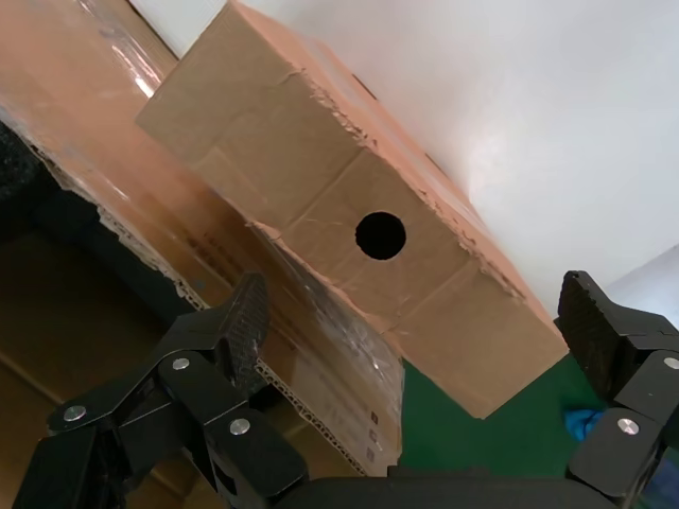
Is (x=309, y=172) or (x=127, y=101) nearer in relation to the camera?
(x=309, y=172)

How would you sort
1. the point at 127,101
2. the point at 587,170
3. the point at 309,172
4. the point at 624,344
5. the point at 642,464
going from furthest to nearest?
the point at 587,170, the point at 127,101, the point at 309,172, the point at 624,344, the point at 642,464

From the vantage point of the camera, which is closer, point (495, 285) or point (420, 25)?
point (495, 285)

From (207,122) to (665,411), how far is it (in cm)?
14.5

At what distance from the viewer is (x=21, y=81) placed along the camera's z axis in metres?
0.219

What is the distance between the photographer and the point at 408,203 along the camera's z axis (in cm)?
15.5

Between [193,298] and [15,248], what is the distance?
1.005 ft

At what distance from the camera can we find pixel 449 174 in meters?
0.384

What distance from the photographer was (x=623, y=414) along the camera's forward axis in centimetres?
8.2

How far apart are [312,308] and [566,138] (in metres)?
0.249

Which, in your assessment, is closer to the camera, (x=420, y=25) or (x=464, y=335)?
(x=464, y=335)

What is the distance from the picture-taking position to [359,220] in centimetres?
15.9

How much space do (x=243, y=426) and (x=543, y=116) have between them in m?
0.357

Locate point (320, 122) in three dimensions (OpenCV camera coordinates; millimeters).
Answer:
(-6, -42, 148)

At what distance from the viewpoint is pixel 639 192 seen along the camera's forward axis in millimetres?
386

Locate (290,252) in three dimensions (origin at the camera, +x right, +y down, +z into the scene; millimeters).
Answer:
(-17, -1, 167)

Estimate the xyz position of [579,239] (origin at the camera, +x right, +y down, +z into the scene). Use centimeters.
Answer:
(22.1, -1.4, 40.7)

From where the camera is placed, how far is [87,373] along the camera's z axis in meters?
0.460

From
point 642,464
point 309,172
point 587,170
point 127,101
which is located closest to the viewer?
point 642,464

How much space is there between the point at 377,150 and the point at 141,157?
6.40 inches

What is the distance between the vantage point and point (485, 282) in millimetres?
163

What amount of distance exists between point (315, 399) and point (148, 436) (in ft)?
0.566

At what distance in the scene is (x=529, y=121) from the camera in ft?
1.186
